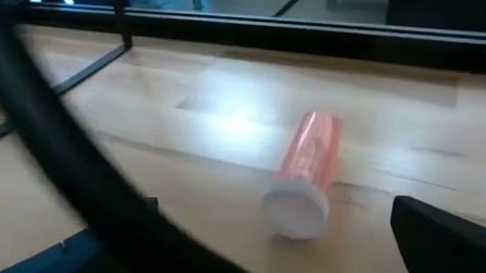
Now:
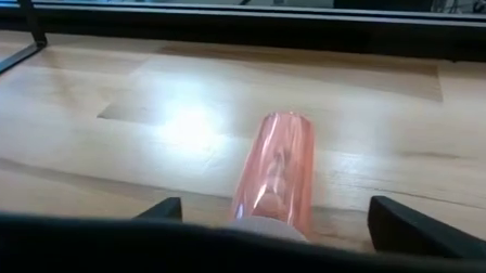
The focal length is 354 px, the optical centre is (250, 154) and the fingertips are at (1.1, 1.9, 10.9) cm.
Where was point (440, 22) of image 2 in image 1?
[463, 39]
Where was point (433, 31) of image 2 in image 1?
[455, 48]
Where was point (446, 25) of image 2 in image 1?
[466, 43]
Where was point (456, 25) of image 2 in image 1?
[475, 43]
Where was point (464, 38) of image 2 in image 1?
[483, 54]
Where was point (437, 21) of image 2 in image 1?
[461, 38]
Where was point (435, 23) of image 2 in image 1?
[458, 40]
